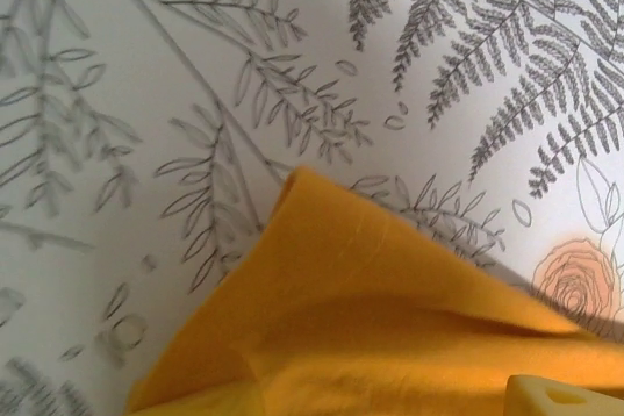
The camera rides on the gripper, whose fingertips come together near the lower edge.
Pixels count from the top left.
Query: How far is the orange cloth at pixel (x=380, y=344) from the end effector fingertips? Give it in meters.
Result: approx. 0.013m
